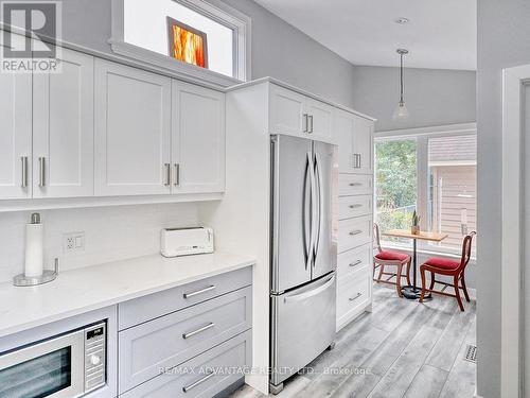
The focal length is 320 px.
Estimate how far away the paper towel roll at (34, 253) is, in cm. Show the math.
Endpoints: (33, 223), (33, 277)
Physical size ~ 28.7 cm
Apparent size = 277 - 223 = 54 px
Distance from the camera = focal length * physical size / apparent size = 320 * 28.7 / 54 = 170.1 cm
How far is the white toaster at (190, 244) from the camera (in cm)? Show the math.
Endpoints: (160, 243), (214, 240)
Physical size ~ 39.3 cm
Apparent size = sqrt((214 - 160)**2 + (243 - 240)**2) = 54 px
Distance from the camera = focal length * physical size / apparent size = 320 * 39.3 / 54 = 232.9 cm
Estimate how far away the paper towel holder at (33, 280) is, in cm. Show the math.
Endpoints: (13, 285), (58, 265)
Physical size ~ 26.2 cm
Apparent size = sqrt((58 - 13)**2 + (285 - 265)**2) = 49 px
Distance from the camera = focal length * physical size / apparent size = 320 * 26.2 / 49 = 171.1 cm
